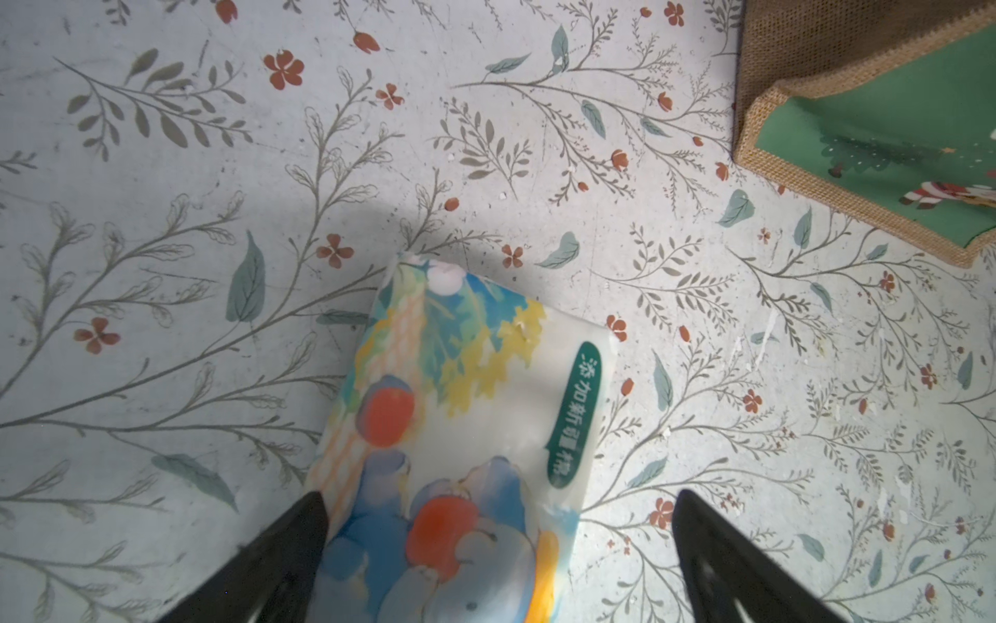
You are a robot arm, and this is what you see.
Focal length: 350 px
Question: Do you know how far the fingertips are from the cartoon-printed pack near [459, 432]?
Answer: 2.3 cm

